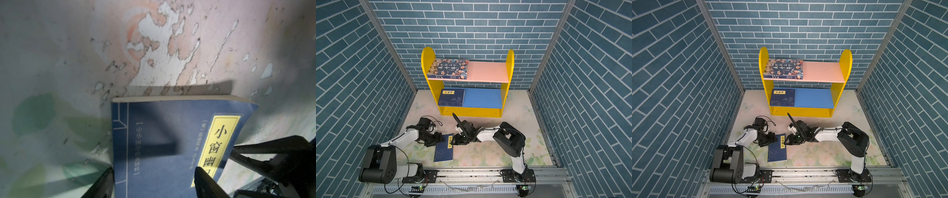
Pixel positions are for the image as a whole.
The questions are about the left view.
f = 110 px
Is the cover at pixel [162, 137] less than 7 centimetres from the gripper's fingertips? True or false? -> true
